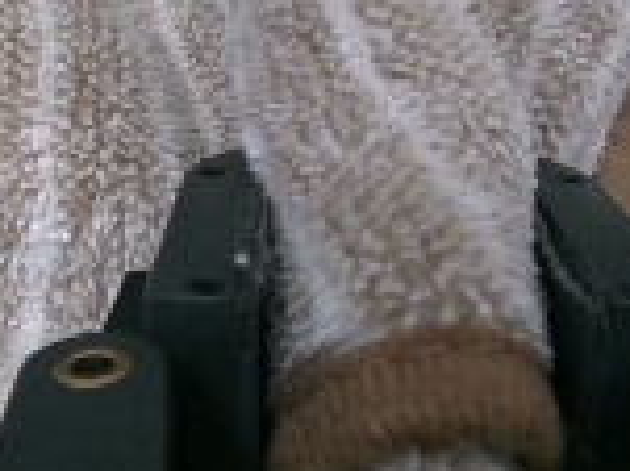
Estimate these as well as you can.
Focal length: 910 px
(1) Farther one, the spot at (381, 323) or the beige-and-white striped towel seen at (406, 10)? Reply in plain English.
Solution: From the camera's viewpoint, the farther of the spot at (381, 323) and the beige-and-white striped towel seen at (406, 10) is the beige-and-white striped towel seen at (406, 10).
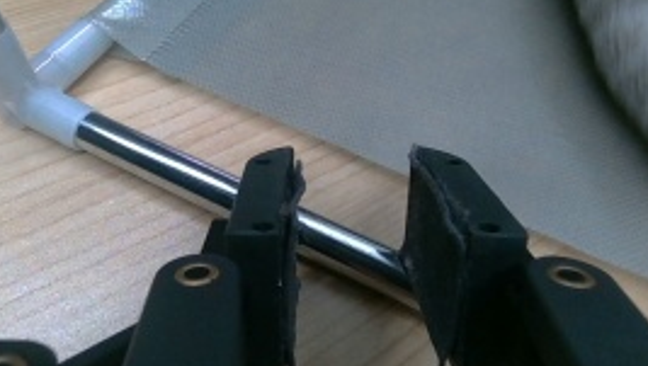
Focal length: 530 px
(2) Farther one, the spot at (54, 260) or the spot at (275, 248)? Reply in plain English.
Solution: From the camera's viewpoint, the farther of the spot at (54, 260) and the spot at (275, 248) is the spot at (54, 260).
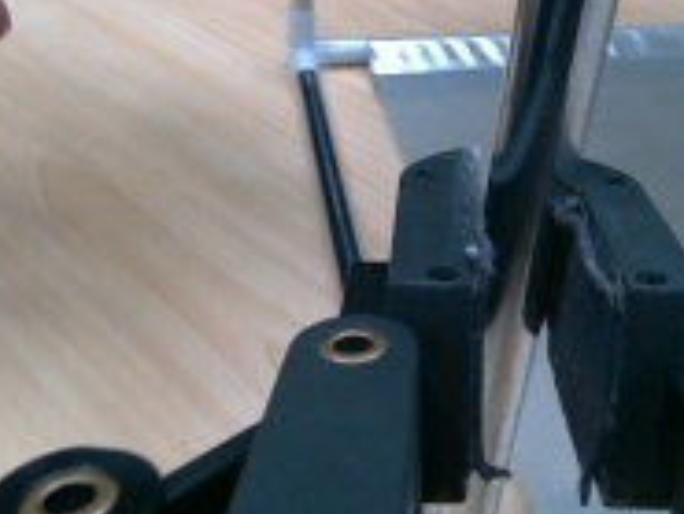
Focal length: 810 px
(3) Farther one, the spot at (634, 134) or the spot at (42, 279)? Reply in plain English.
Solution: From the camera's viewpoint, the farther of the spot at (634, 134) and the spot at (42, 279) is the spot at (634, 134).
